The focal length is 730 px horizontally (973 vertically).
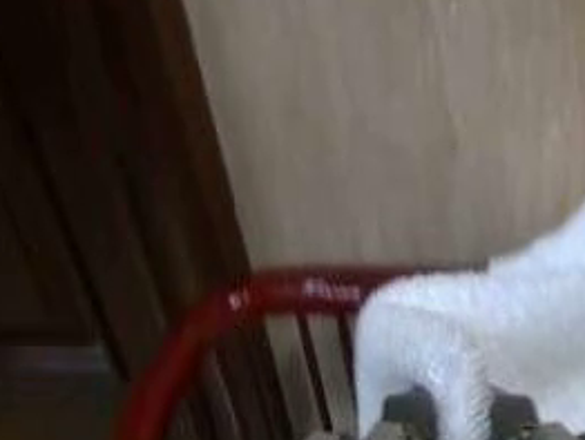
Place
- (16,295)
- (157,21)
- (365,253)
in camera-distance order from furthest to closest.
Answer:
(16,295), (365,253), (157,21)

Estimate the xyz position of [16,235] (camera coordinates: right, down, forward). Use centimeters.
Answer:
(-18.0, 0.7, 52.1)

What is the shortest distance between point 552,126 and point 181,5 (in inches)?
5.79

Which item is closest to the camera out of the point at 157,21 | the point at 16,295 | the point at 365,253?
the point at 157,21

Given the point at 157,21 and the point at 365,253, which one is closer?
the point at 157,21

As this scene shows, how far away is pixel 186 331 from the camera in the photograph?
0.290m

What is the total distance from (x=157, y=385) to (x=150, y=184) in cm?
6.4

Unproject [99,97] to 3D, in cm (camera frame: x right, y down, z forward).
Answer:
(-7.3, -3.7, 29.6)

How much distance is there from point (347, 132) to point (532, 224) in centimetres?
8.2

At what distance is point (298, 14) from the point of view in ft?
0.895

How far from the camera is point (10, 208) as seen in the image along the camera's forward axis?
1.677ft

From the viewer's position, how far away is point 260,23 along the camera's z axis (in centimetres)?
28.0

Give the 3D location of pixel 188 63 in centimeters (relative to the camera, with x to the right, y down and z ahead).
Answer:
(-3.9, -4.7, 29.2)

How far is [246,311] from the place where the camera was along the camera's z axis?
0.293 m

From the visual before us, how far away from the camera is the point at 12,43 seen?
0.442m

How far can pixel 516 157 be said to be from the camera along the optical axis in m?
0.273

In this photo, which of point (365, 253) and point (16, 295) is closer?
point (365, 253)

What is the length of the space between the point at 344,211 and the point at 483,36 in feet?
0.288

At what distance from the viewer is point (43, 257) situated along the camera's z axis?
20.63 inches

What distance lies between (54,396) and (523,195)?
1.387ft

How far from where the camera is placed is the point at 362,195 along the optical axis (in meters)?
0.305

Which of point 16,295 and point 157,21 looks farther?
point 16,295

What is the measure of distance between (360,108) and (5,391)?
422 millimetres
